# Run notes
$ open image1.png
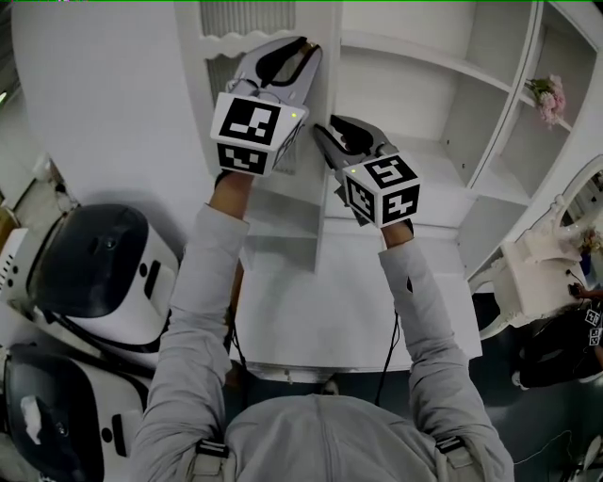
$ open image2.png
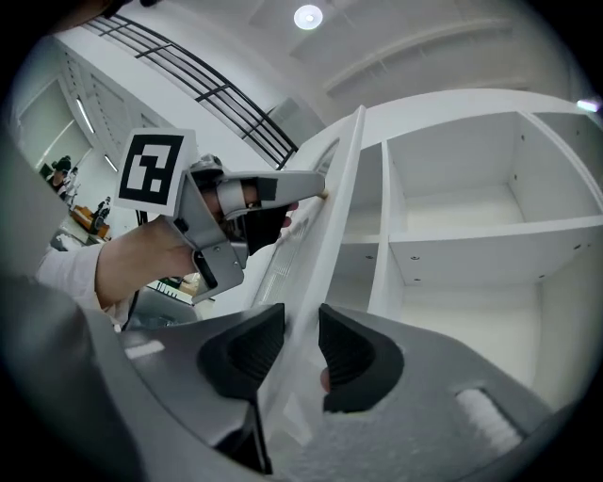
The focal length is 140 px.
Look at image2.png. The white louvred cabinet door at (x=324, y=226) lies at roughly 5.5 inches from the camera.
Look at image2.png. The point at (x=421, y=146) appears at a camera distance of 10.7 inches.
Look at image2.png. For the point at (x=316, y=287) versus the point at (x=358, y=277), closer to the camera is the point at (x=316, y=287).
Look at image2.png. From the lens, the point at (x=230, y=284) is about 5.0 inches away.
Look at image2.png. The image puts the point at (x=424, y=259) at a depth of 7.5 inches.
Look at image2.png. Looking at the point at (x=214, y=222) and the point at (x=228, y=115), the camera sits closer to the point at (x=214, y=222).
